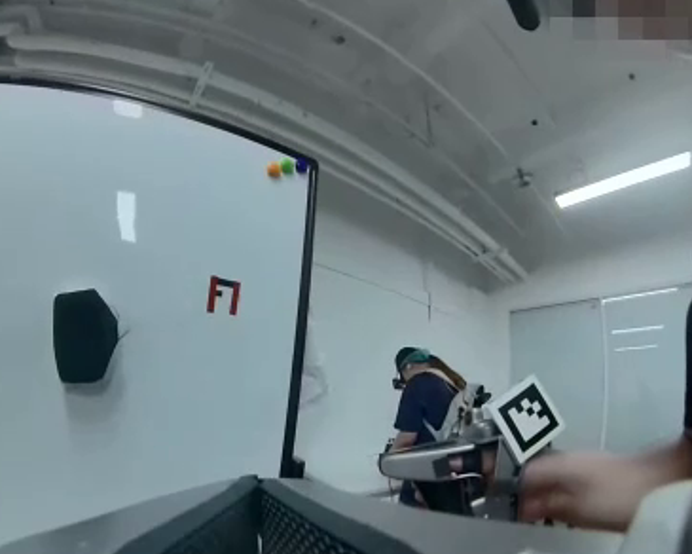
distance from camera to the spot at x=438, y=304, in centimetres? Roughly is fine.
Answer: It's roughly 306 cm from the lens.
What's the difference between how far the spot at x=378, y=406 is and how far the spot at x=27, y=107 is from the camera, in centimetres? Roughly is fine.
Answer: By about 196 cm.
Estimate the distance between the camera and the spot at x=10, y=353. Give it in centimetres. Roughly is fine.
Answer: 19 cm, roughly.
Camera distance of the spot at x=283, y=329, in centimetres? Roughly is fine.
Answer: Roughly 46 cm from the viewpoint.
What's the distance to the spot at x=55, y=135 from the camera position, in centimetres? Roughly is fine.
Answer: Around 29 cm.
